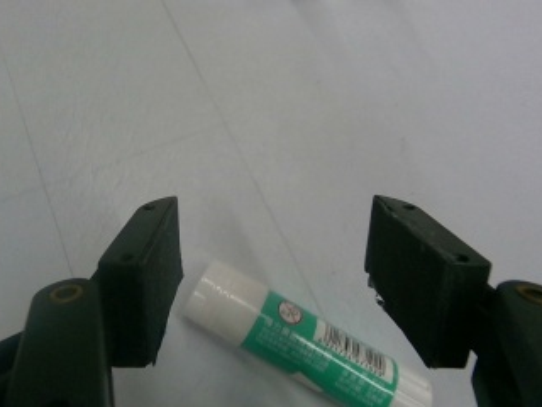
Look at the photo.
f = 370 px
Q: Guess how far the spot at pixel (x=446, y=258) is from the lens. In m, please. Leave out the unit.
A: 0.074
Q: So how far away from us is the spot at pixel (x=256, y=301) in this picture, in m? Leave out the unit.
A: 0.142
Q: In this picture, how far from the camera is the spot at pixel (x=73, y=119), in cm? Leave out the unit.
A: 17.6
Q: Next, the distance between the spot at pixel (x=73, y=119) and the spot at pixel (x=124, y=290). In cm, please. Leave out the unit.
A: 14.2
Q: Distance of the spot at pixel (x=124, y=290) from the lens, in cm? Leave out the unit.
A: 6.8
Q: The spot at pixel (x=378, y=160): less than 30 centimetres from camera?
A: yes
